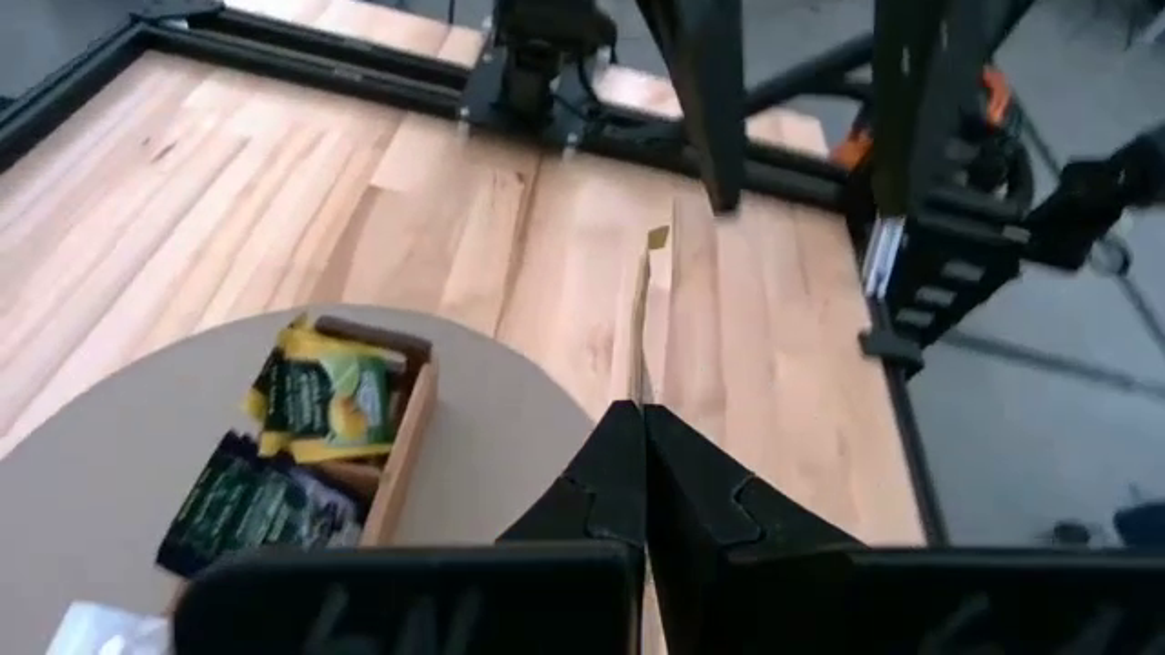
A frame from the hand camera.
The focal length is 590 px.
- From this vantage point, how far off is the packet at <334, 399>? Reply in plain English.
- The camera sees the packet at <334, 399> at a depth of 32 cm.
- will need to grip the packet at <334, 399>, how wide is it
Reply in plain English.
- The span of the packet at <334, 399> from edge to edge is 8 cm.
